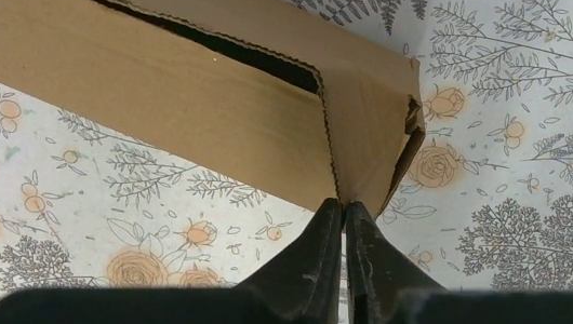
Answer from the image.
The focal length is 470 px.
(1) If I drew a straight line from the spot at (x=144, y=265) to the spot at (x=555, y=116), how long would it be in cm?
Solution: 27.4 centimetres
(2) If I drew a straight line from the spot at (x=143, y=175) to the spot at (x=9, y=218), how long would it be in cm?
Solution: 9.5 centimetres
(3) If I drew a straight line from the spot at (x=571, y=138) to the spot at (x=368, y=229), how long would it be in cm?
Solution: 21.1 centimetres
(4) How far from the camera would you say the spot at (x=9, y=218) is in cm?
Solution: 32.0 centimetres
(5) the depth at the spot at (x=167, y=36) in cm?
Solution: 16.7 centimetres
(6) how far away is the spot at (x=144, y=265) from the camera in this shot
In cm, please.
Solution: 32.0 centimetres
